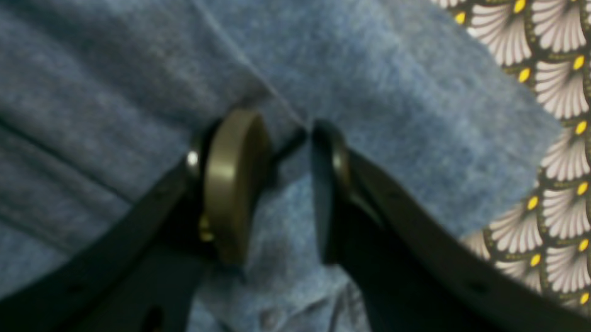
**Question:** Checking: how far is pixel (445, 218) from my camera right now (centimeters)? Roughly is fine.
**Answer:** 11 centimeters.

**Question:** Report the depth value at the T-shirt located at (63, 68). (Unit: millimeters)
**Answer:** 107 millimeters.

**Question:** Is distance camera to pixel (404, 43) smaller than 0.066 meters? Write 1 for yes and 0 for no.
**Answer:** 0

